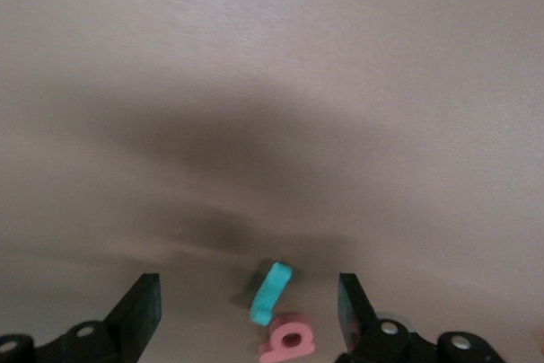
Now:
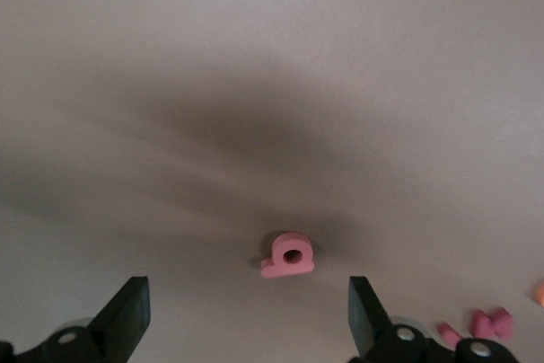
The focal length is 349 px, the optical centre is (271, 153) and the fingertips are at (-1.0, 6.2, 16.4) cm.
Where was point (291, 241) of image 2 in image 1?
[291, 324]
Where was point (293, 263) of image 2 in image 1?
[293, 347]
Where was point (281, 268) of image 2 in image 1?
[279, 352]
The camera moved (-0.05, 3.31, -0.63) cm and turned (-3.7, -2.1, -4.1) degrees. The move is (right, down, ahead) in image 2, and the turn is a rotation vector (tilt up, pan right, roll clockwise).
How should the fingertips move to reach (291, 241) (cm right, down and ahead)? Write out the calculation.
Match in image 1: (291, 324)
Lens distortion: small
Corrected for the turn = (291, 324) rotated by (3.7, 2.1, 4.1) degrees = (292, 299)
Disparity in y = 299 − 241 = 58 px
Pixels from centre = 299 − 153 = 146 px
Depth = (focal length × move down − pixels from centre × move ahead) ÷ disparity = (349 × 3.31 − 146 × (-0.63)) ÷ 58 = (1155.19 − (-91.98)) ÷ 58 = 1247.17 ÷ 58 = 21.5 cm
Right of the camera = (x − centre x) × depth ÷ focal length = (291 − 271) × 21.5 ÷ 349 = 1.2 cm
Down from the camera = (y − centre y) × depth ÷ focal length = (241 − 153) × 21.5 ÷ 349 = 5.4 cm
Offset = (right, down, depth) − fingertips = (1.2, 5.4, 21.5) − (-1.0, 6.2, 16.4) = (2.2, -0.8, 5.1) cm
Would closing now pinch that exact spot? no
